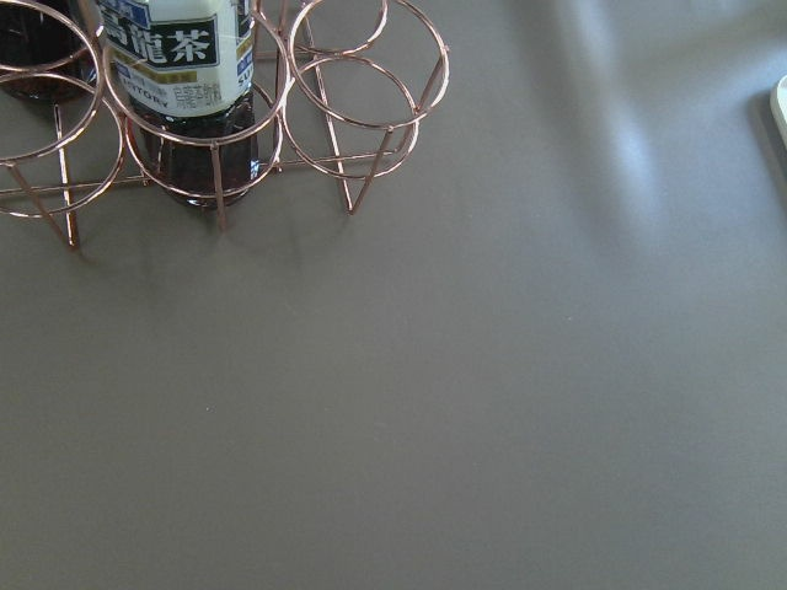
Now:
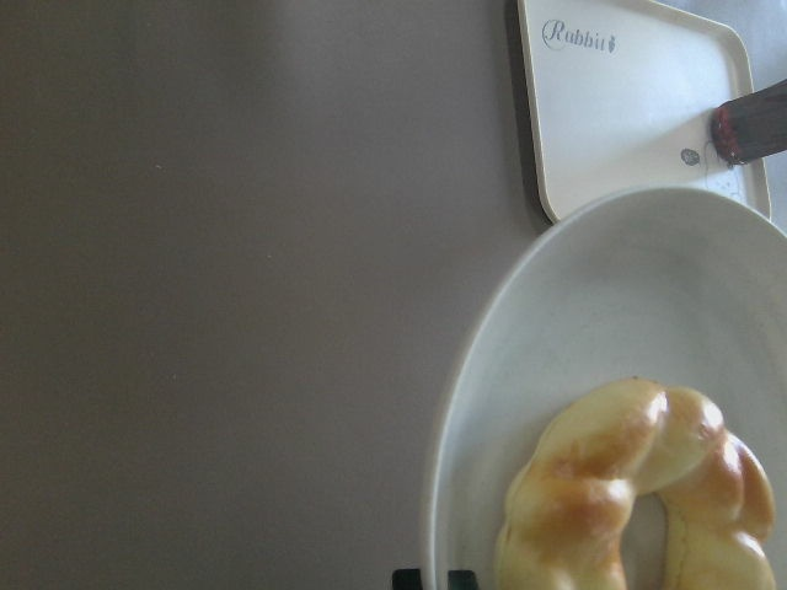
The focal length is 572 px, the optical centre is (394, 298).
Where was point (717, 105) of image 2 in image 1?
out of view
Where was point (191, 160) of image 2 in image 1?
[590, 305]
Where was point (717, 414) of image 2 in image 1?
out of view
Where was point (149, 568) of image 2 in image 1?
out of view
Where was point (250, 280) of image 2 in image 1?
[650, 386]
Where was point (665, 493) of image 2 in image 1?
out of view
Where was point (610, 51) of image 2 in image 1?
out of view
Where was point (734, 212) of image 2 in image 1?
out of view
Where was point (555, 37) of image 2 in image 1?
out of view
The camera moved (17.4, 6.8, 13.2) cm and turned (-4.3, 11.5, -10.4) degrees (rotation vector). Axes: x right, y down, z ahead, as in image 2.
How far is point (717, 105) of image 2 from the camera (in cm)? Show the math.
In image 1: out of view, so can't triangulate
Depth by eye ≈ 56.9 cm
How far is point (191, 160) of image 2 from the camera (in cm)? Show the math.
In image 1: (590, 305)
Lens distortion: small
With the camera's turn undone = (590, 305) rotated by (4.3, -11.5, 10.4) degrees = (469, 286)
Shift in x = 469 − 191 = 278 px
Pixels from centre = 469 − 394 = 75 px
Depth = (focal length × move right − pixels from centre × move ahead) / shift = (572 × 17.4 − 75 × 13.2) / 278 = (9952.8 − 990) / 278 = 8962.8 / 278 = 32.2 cm
